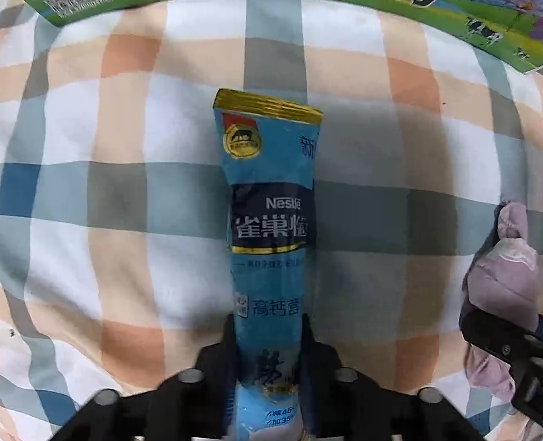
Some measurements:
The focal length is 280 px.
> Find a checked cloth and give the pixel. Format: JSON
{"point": [125, 193]}
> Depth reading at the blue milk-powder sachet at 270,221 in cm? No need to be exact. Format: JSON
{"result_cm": 9}
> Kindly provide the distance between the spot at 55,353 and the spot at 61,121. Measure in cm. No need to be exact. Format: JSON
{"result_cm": 12}
